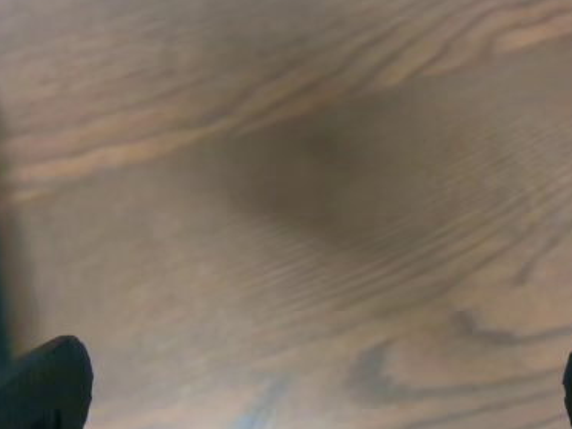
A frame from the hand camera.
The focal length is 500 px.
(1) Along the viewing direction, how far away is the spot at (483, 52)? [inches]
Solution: 15.8 inches
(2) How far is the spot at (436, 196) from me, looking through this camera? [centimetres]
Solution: 36.4 centimetres
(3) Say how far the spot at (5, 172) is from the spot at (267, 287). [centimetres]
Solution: 21.0 centimetres
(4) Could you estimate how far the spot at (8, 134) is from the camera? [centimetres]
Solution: 38.3 centimetres
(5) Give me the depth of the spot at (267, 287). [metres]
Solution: 0.346 metres
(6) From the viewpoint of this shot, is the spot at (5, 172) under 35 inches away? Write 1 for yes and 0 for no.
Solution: 1
